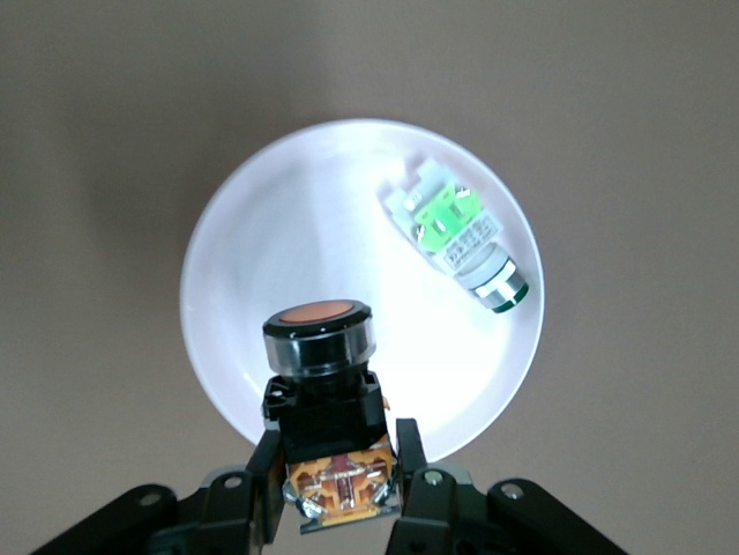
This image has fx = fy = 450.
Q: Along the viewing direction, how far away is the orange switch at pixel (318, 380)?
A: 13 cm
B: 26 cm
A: A
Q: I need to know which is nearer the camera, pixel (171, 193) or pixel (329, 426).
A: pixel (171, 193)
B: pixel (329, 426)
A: B
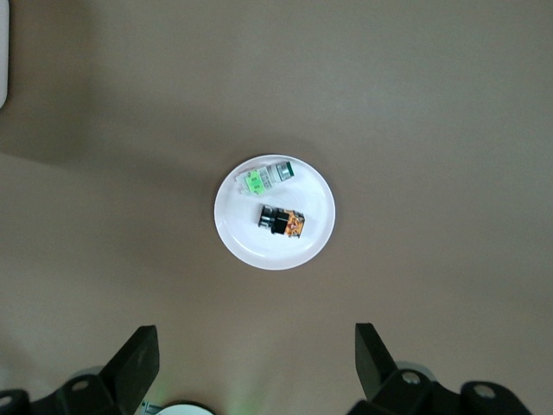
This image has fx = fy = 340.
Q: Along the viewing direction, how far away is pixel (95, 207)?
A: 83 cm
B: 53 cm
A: B
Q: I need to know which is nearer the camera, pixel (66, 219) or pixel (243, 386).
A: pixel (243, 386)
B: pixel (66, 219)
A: B
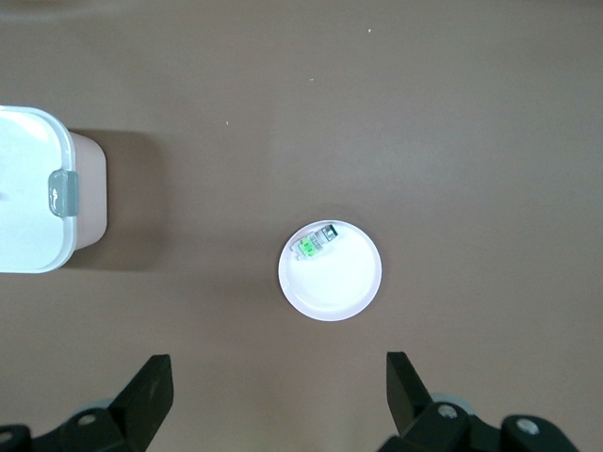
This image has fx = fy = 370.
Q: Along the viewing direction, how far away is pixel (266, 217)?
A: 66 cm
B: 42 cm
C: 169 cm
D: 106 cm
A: A
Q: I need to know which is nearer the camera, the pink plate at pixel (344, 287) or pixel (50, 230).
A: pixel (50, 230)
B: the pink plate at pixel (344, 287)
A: A
